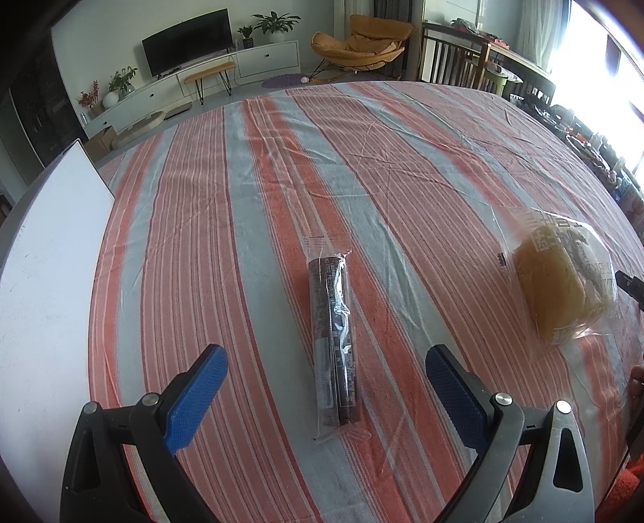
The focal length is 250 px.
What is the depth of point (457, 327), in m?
0.125
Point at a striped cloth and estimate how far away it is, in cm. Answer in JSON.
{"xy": [397, 167], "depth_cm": 19.6}
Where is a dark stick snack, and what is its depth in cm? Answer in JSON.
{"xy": [334, 358], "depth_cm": 10.4}
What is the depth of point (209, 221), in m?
0.171
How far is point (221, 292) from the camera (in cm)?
14.0
